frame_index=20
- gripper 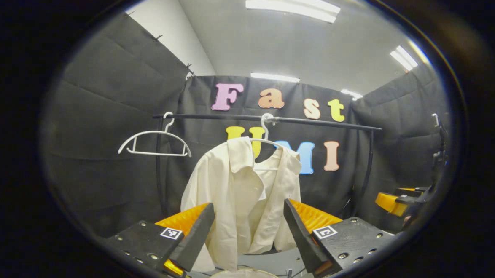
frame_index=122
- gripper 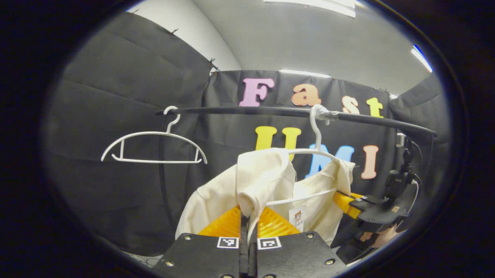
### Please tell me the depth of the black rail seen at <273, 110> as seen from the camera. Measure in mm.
In camera coordinates, the black rail seen at <273, 110> has a depth of 275 millimeters.

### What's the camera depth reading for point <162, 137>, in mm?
The estimated depth of point <162, 137> from the camera is 400 millimeters.

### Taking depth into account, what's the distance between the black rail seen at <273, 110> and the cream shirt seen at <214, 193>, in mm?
The estimated distance from the cream shirt seen at <214, 193> to the black rail seen at <273, 110> is 213 millimeters.

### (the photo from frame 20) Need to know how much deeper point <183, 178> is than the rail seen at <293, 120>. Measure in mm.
The camera's distance to point <183, 178> is greater than its distance to the rail seen at <293, 120> by 641 millimeters.

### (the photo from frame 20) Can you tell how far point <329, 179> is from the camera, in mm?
Measured from the camera, point <329, 179> is 1042 millimeters away.

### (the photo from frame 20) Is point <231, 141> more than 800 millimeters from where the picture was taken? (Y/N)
N

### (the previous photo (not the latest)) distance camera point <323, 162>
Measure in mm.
Point <323, 162> has a depth from the camera of 1065 millimeters.

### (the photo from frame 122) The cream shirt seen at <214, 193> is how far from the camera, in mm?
The distance from the camera to the cream shirt seen at <214, 193> is 157 millimeters.

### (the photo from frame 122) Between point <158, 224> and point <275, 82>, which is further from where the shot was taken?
Comparing point <275, 82> with point <158, 224>, the object at greater depth is point <275, 82>.

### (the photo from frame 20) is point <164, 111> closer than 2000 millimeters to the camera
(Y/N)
Y

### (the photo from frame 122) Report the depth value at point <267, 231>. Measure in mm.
Point <267, 231> appears at a camera distance of 85 millimeters.

